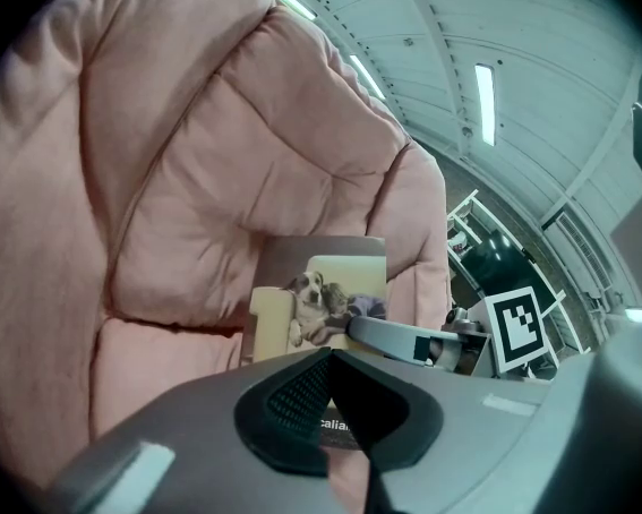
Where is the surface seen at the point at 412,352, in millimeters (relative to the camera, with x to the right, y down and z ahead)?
(76, 80, 119)

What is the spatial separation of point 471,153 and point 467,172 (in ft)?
1.45

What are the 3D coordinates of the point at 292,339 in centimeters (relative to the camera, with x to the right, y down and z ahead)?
(-2.9, 8.1, 15.8)

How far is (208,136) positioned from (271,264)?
166 mm

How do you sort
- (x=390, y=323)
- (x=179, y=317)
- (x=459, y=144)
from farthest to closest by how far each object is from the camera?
(x=459, y=144), (x=179, y=317), (x=390, y=323)

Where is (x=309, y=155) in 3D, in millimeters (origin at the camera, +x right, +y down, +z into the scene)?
(-19, -159, 248)

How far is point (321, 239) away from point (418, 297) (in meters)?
0.21

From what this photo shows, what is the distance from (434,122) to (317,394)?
476.9 centimetres

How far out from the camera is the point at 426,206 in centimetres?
32.3

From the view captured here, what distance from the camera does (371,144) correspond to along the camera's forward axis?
0.27 metres

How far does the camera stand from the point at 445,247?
0.32 metres

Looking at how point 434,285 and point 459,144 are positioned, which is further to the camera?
point 459,144

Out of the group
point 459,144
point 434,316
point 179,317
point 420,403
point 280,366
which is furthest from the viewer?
point 459,144

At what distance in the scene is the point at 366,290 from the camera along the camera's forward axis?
0.17 m

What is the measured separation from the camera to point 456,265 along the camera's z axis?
2.19 meters

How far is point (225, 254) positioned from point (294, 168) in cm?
15.7

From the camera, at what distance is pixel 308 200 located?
26.4 cm

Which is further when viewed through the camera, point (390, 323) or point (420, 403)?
point (390, 323)

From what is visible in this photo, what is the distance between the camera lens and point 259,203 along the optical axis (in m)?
0.22

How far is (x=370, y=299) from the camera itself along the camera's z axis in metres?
0.17

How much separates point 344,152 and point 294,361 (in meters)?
0.30

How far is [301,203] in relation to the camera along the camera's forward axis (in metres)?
0.26

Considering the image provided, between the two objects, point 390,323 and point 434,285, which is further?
point 434,285
